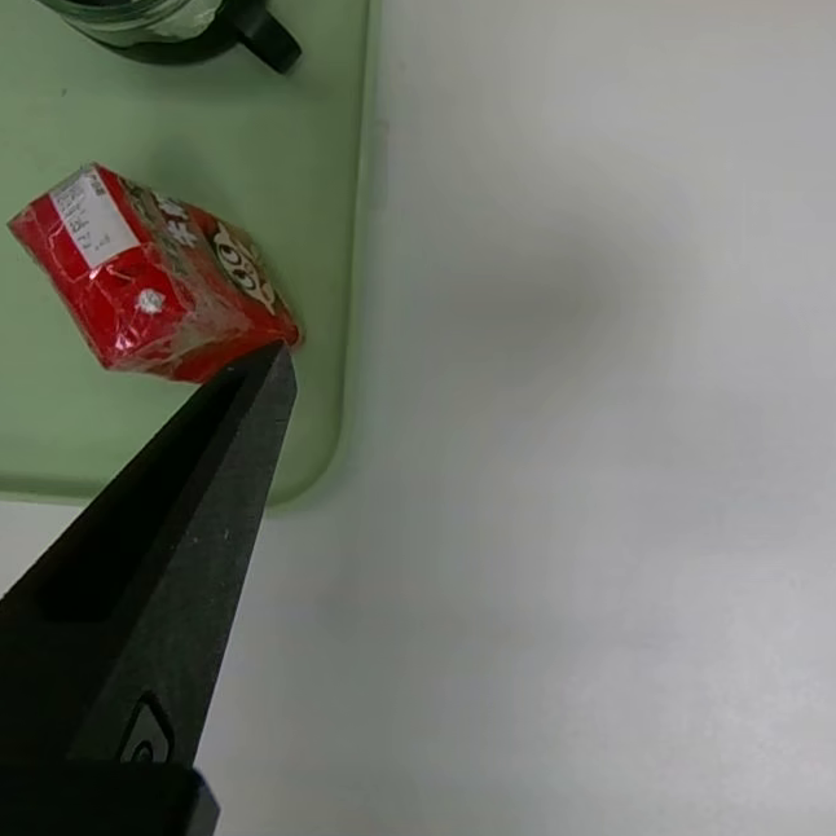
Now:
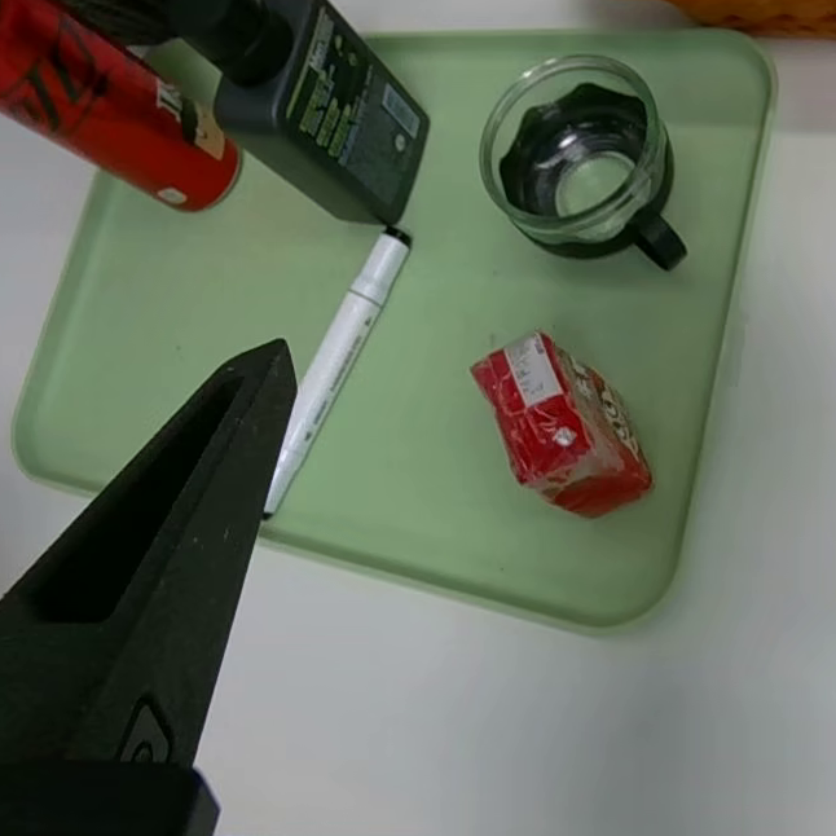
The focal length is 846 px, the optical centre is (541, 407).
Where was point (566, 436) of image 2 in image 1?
[152, 301]
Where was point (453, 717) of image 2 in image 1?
hidden
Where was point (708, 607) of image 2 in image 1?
[383, 465]
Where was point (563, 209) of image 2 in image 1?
out of view
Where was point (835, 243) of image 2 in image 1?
[477, 30]
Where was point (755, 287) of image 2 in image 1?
[392, 89]
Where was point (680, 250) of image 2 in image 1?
[290, 46]
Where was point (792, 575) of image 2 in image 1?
[469, 416]
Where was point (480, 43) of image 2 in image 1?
out of view
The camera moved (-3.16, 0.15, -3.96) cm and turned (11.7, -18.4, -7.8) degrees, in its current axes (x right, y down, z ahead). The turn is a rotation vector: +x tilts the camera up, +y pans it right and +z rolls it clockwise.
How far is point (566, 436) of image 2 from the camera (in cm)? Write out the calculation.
Same point in image 1: (152, 301)
Lens distortion: small
With the camera's turn undone = (152, 301) rotated by (-11.7, 18.4, 7.8) degrees = (454, 447)
Parallax in x = 454 - 566 = -112 px
Pixels from centre = 454 - 541 = -87 px
Depth = (focal length · move right - pixels from centre · move ahead) / parallax = (846 · (-3.16) - (-87) · (-3.96)) / (-112) = (-2673.36 - 344.52) / (-112) = -3017.88 / (-112) = 26.9 cm
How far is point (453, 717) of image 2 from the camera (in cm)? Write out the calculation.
Same point in image 1: hidden, so can't triangulate
Depth ≈ 34.5 cm
